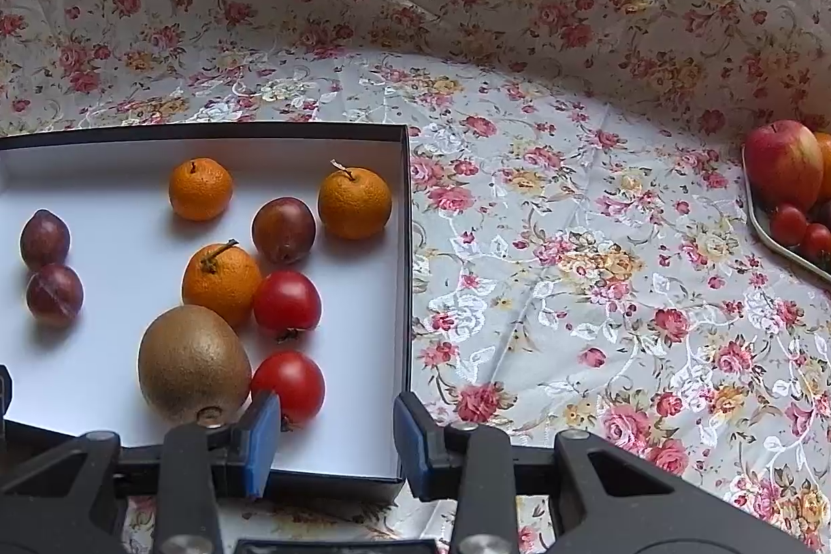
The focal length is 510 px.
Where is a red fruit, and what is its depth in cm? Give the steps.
Pixel: (292, 377)
Opposite edges: (264, 360), (317, 412)
Span in pixels = √((317 − 264)² + (412 − 360)²) = 74 px
Actual span ≈ 3.3 cm
Depth = focal length × actual span ÷ span in pixels = 510 × 3.3 ÷ 74 = 22.7 cm
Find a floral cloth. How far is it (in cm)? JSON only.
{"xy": [576, 60], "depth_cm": 40.7}
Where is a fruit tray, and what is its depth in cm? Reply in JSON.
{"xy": [104, 180], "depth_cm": 34.6}
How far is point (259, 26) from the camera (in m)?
0.461
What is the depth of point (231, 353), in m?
0.220
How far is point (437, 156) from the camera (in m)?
0.354
